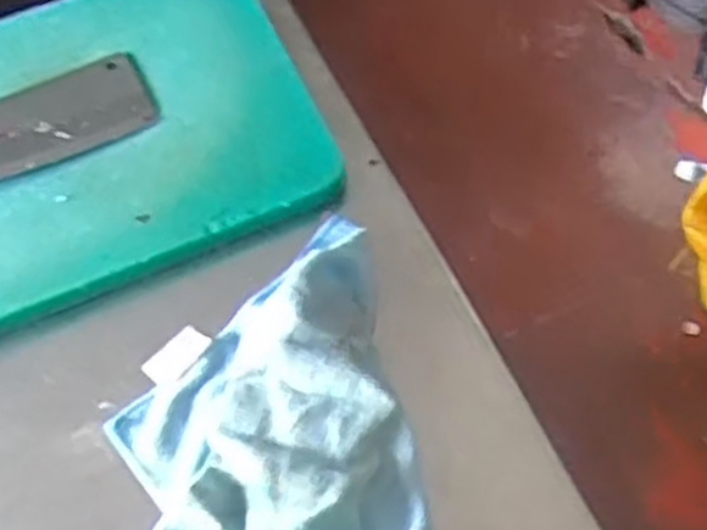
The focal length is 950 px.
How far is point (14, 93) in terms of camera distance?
30.20 inches

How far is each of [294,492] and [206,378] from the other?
10.7 centimetres

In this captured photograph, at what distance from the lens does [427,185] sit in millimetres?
1620

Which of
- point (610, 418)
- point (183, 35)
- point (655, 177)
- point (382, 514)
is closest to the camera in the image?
point (382, 514)

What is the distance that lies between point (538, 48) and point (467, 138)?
304mm

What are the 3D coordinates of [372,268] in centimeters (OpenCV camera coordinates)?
(1.3, 0.2, 62.6)

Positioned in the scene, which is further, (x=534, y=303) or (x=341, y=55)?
(x=341, y=55)

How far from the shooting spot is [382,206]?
26.34 inches

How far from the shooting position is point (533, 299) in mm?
1514

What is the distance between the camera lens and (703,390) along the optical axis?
1.424 metres

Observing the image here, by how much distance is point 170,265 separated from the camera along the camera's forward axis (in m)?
0.653

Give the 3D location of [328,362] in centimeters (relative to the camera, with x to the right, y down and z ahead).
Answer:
(-1.5, 5.9, 58.7)

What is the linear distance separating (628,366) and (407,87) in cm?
68.3

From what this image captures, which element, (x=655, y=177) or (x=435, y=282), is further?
(x=655, y=177)

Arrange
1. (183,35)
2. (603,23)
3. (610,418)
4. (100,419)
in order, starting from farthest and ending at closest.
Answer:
1. (603,23)
2. (610,418)
3. (183,35)
4. (100,419)

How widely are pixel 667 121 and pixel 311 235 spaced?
3.957 ft

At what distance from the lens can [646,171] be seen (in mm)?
1660

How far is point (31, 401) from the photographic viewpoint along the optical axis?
2.033 ft

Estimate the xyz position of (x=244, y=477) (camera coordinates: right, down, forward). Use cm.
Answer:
(-6.3, 12.3, 56.4)

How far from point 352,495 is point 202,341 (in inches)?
5.86

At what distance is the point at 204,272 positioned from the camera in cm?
65.5

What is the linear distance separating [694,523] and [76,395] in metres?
0.983

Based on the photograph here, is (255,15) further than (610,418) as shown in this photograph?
No
